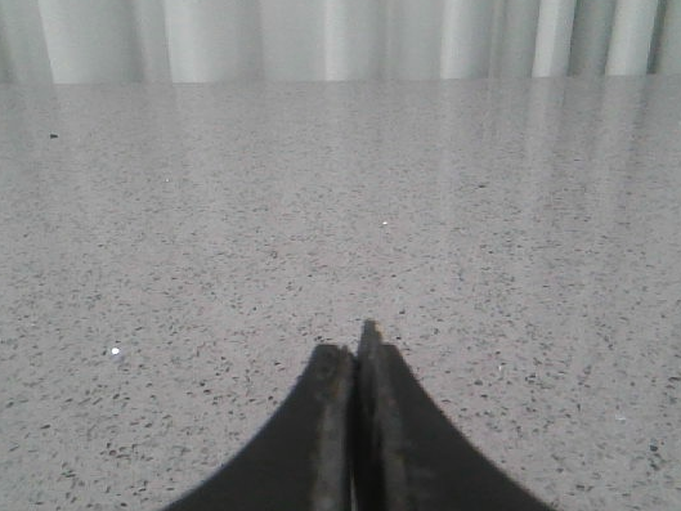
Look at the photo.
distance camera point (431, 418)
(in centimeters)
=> 9.0 cm
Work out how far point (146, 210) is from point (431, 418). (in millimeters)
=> 333 mm
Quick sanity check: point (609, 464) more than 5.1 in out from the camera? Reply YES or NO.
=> YES
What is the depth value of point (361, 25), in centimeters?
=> 70.8 cm
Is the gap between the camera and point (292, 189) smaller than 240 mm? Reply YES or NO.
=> NO
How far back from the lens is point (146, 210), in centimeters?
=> 39.2 cm
